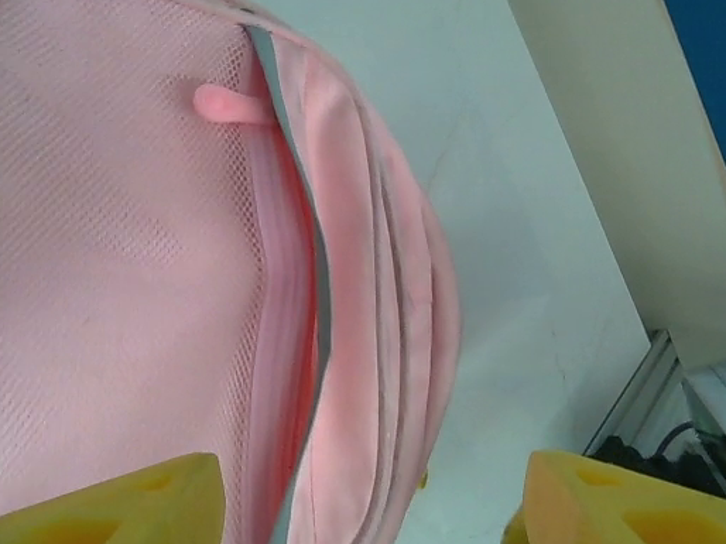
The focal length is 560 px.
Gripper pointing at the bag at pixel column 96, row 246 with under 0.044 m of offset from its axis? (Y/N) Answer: N
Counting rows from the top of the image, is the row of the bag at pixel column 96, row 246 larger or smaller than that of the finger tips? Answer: smaller
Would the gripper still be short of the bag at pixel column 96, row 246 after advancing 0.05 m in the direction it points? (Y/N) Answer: Y
